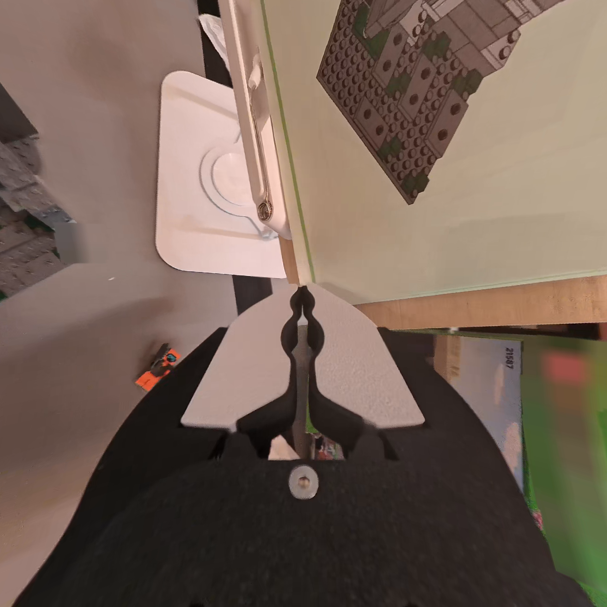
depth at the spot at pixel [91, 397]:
24.4 centimetres.
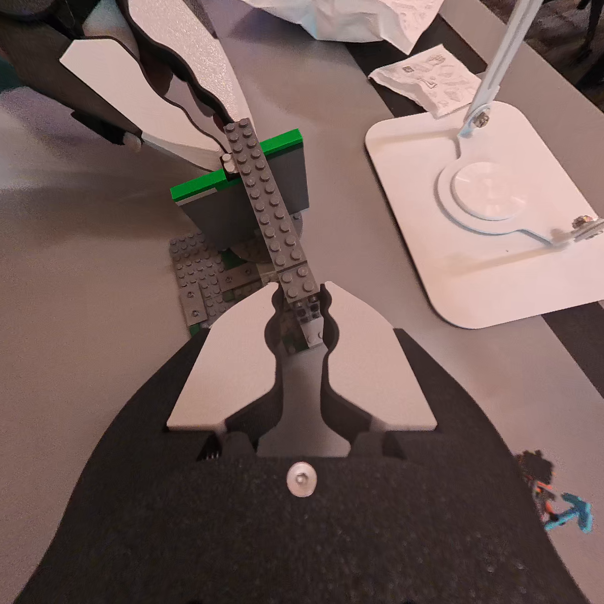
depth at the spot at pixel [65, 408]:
18.7 centimetres.
